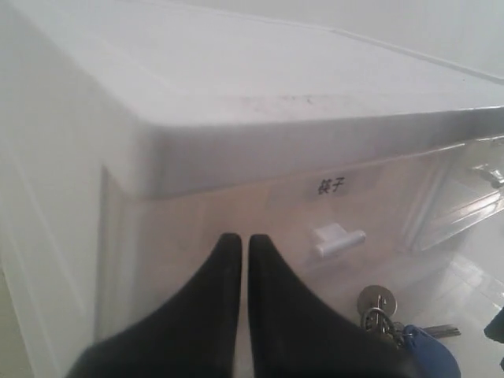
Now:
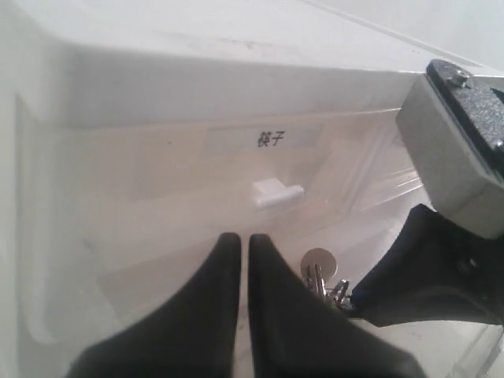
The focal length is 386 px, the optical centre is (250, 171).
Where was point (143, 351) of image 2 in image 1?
on the gripper
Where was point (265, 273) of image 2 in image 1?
on the gripper
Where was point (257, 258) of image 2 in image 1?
on the gripper
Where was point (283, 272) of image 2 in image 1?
on the gripper
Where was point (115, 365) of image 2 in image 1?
on the gripper
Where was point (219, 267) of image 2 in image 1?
on the gripper
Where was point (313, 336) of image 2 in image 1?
on the gripper
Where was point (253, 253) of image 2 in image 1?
on the gripper
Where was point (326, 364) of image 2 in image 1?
on the gripper
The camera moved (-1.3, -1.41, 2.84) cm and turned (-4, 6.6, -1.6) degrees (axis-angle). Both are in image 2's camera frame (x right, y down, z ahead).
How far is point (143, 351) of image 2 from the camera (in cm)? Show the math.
In image 1: it moves with the camera, so can't triangulate
Estimated depth ≈ 5.5 cm
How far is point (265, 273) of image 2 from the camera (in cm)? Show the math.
In image 1: it moves with the camera, so can't triangulate
Estimated depth ≈ 8.9 cm
